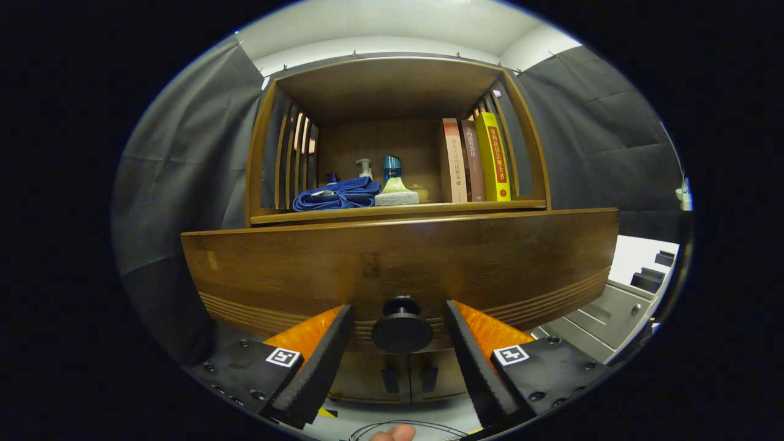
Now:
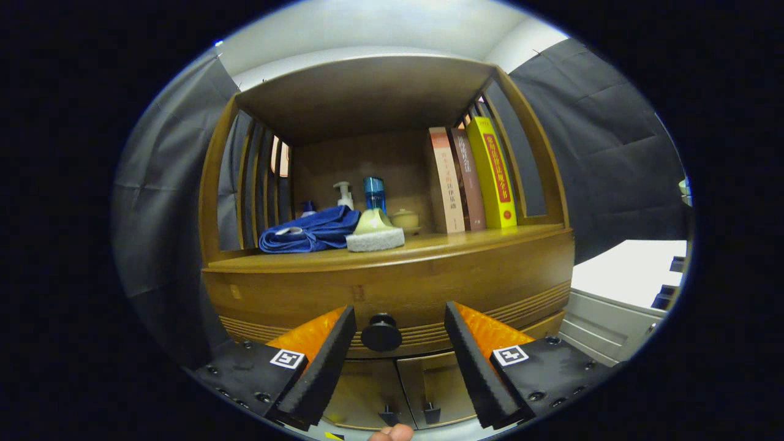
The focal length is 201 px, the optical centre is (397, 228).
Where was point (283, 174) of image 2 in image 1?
[311, 150]
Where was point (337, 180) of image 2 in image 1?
[359, 157]
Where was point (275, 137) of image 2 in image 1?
[306, 118]
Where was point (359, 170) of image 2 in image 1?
[378, 150]
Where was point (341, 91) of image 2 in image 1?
[370, 82]
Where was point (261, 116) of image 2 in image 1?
[296, 98]
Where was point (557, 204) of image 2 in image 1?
[541, 186]
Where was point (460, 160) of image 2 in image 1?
[467, 146]
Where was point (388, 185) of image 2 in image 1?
[403, 164]
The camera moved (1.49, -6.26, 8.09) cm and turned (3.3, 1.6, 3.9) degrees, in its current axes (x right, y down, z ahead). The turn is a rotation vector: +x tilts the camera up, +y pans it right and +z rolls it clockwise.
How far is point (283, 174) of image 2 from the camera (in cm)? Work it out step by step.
Same point in image 1: (311, 150)
Lens distortion: too large to triangulate
Depth: about 53.2 cm
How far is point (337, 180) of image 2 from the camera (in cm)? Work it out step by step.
Same point in image 1: (359, 157)
Lens distortion: too large to triangulate
Depth: about 62.3 cm
